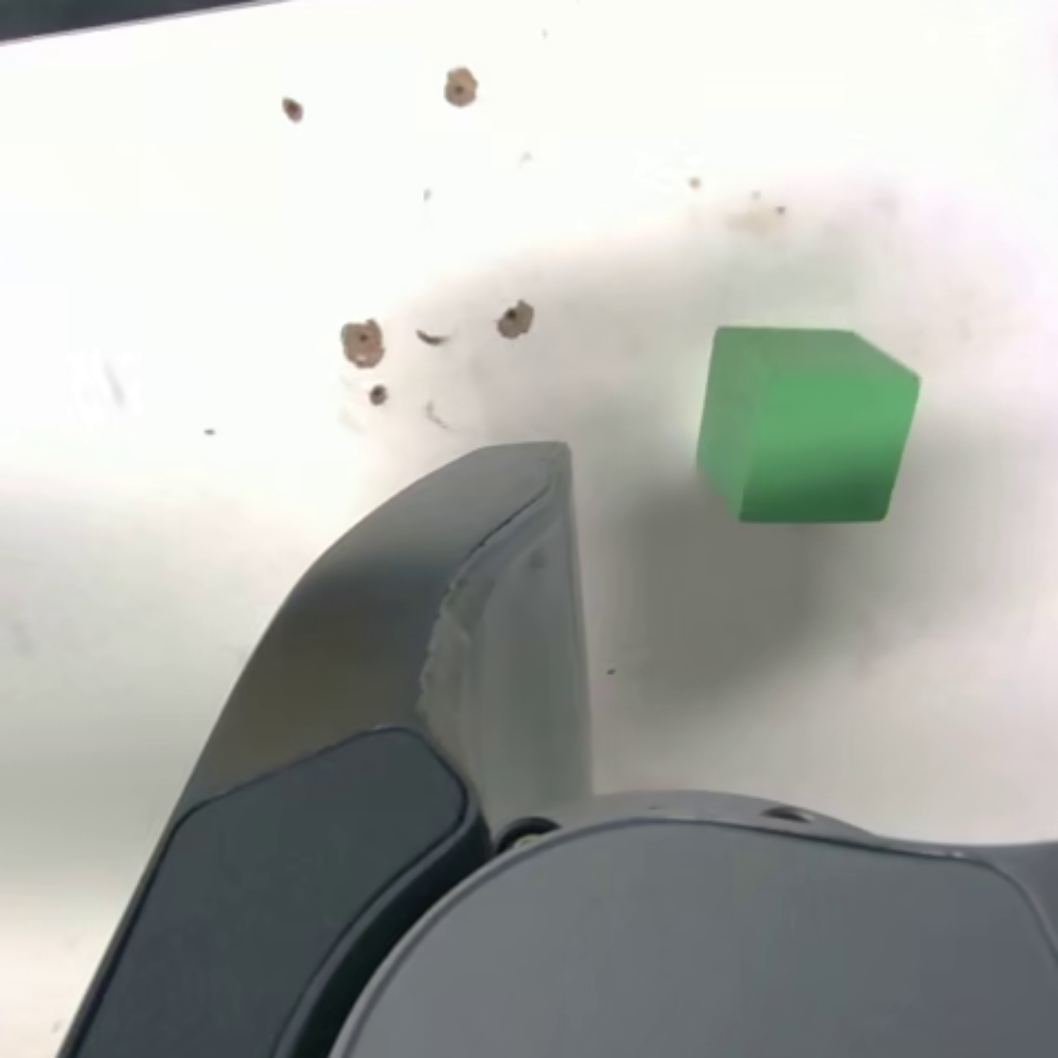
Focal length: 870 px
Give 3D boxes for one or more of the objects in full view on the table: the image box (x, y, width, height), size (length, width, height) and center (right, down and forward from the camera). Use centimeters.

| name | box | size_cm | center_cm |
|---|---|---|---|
| green cube | [699, 326, 221, 197] | [4.1, 4.0, 4.2] | [6.9, -3.0, 22.5] |

